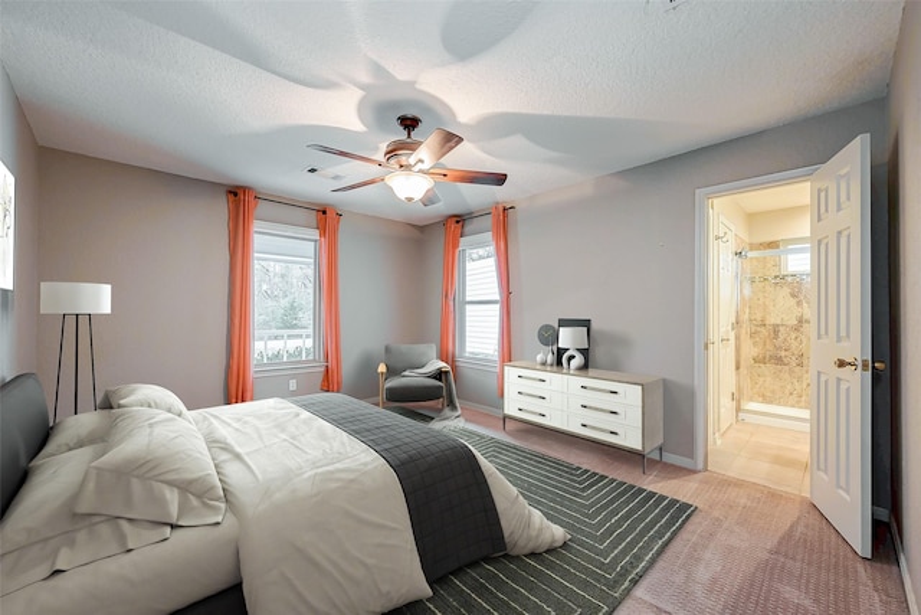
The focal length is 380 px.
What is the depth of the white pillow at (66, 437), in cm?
171.4
